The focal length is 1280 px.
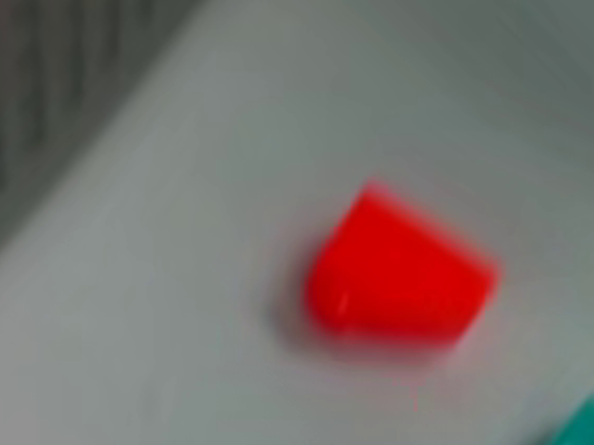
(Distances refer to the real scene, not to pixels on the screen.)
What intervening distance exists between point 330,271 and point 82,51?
6.3 cm

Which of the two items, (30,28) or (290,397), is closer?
(30,28)

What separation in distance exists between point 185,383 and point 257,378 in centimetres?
1.4

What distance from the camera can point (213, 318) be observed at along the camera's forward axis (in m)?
0.246

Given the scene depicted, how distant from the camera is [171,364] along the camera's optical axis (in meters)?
0.240

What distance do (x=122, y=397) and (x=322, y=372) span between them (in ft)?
0.126

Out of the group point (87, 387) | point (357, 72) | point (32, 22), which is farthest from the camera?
point (357, 72)

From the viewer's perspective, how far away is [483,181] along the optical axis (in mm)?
270

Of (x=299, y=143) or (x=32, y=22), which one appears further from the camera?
(x=299, y=143)

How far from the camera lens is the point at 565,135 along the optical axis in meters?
0.279

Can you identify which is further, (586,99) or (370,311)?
(586,99)

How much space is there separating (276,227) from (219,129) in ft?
0.079

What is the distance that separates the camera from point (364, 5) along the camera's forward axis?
0.928 ft

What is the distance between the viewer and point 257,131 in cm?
26.5

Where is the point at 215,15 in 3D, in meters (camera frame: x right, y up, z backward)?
(-0.017, 0.043, -0.275)

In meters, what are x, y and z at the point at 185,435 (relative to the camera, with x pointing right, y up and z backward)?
(-0.021, -0.039, -0.235)

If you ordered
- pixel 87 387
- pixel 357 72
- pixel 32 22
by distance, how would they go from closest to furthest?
1. pixel 32 22
2. pixel 87 387
3. pixel 357 72

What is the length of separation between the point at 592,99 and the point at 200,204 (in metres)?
0.092

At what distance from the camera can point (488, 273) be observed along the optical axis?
24.4cm

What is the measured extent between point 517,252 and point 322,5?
2.69 inches

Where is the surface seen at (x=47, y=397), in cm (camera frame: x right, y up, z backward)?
(-4.6, -3.2, -23.3)

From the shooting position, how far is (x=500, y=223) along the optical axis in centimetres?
26.7

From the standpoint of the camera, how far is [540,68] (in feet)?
0.934
